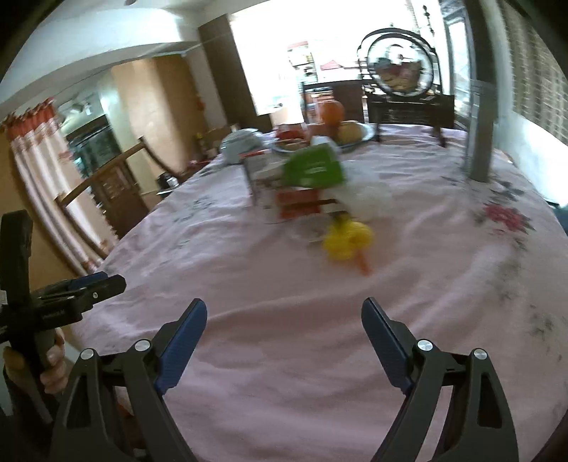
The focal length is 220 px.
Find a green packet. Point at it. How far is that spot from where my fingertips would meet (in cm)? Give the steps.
Where the fingertips would meet: at (286, 302), depth ≈ 12.9 cm
Green packet: at (314, 167), depth ≈ 28.4 cm
Ahead = object depth − fingertip depth = 28.4 − 12.9 = 15.5 cm
Right of the fingertips ≈ 4.0 cm
Down from the fingertips ≈ -13.8 cm
Distance = √(ahead² + right² + down²) = √(15.5² + 4.0² + (-13.8)²) = 21.1 cm
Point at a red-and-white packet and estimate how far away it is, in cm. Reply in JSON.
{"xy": [298, 204], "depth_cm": 30.0}
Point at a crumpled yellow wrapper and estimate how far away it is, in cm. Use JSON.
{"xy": [348, 236], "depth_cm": 23.7}
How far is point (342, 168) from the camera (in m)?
0.274
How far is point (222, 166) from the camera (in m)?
0.626
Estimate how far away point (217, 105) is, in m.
2.137
